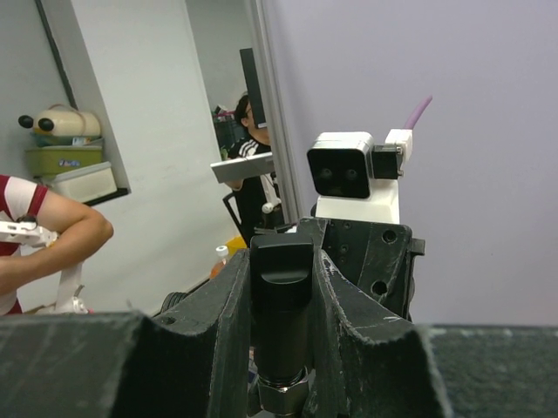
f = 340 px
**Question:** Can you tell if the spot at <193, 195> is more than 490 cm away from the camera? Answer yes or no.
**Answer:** No

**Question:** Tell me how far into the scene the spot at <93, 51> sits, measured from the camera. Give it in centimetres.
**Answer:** 215 cm

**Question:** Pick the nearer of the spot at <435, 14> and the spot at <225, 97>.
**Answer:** The spot at <435, 14>

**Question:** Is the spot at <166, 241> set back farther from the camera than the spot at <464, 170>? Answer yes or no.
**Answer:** Yes

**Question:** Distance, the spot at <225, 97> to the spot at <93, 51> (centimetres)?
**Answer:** 126 cm

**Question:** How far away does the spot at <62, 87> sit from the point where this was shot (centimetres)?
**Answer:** 221 cm

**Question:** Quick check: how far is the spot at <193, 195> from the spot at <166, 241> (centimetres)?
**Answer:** 44 cm

